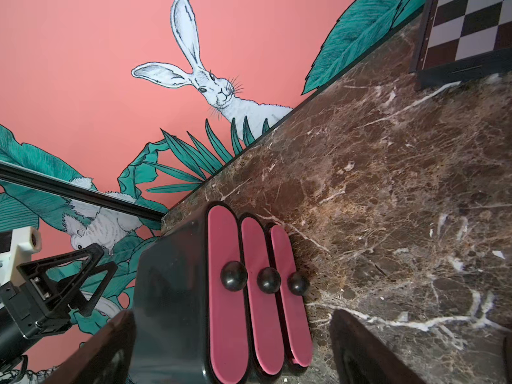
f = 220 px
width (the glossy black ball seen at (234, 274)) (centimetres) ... 3
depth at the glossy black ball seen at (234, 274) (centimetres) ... 23
